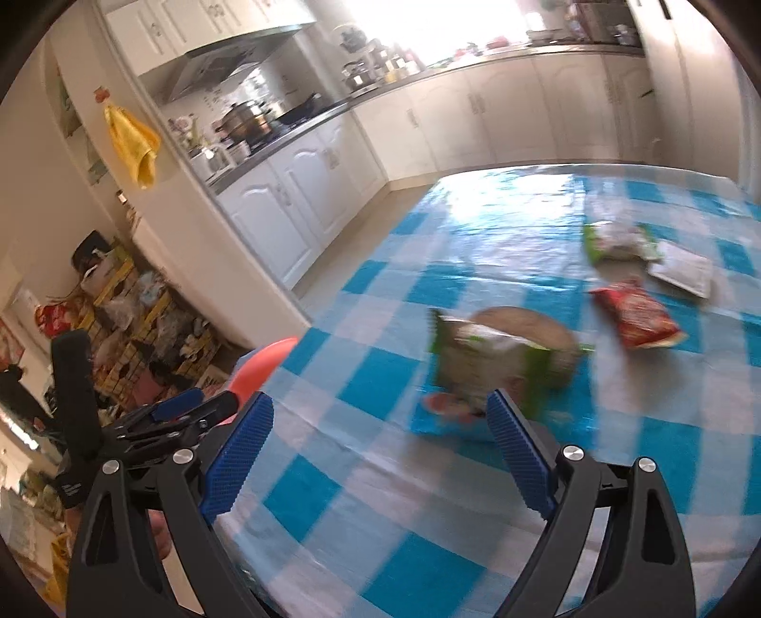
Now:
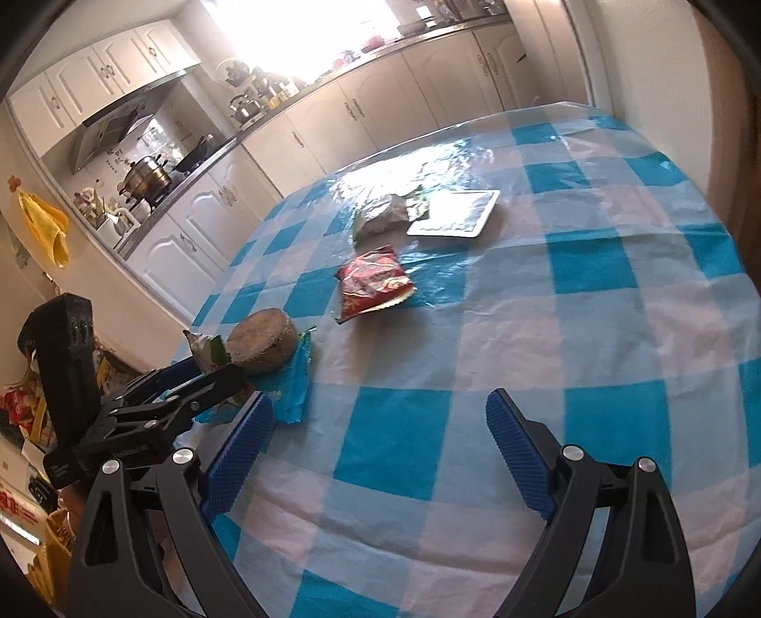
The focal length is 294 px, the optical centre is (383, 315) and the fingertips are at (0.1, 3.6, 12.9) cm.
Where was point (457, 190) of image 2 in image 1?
[676, 244]
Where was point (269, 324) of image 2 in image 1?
[543, 329]
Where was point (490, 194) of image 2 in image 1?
[703, 259]
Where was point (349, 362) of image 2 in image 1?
[628, 392]
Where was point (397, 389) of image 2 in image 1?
[668, 421]
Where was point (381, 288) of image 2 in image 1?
[659, 326]
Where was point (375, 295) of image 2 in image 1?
[658, 332]
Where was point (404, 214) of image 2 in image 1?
[641, 251]
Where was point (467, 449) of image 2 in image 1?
[710, 475]
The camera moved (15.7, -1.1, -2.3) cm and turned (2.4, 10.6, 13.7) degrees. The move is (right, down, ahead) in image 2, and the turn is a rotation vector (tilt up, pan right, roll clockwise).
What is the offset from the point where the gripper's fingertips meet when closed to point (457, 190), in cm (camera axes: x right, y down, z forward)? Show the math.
In image 1: (676, 244)
Lens distortion: too large to triangulate
Estimated depth ≈ 23.8 cm
Right of the camera ≈ 6.6 cm
Down from the camera ≈ -11.0 cm
From the fingertips = (right, down, depth) - fingertips = (6.6, -11.0, 23.8) - (0.1, 3.6, 12.9) = (6.5, -14.6, 10.9) cm
Between the fingers? no
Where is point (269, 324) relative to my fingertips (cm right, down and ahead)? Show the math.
In image 1: (543, 329)
Lens distortion: too large to triangulate
Estimated depth ≈ 21.0 cm
Right of the camera ≈ -8.6 cm
Down from the camera ≈ 0.7 cm
From the fingertips = (right, down, depth) - fingertips = (-8.6, 0.7, 21.0) - (0.1, 3.6, 12.9) = (-8.7, -2.9, 8.1) cm
Between the fingers? no
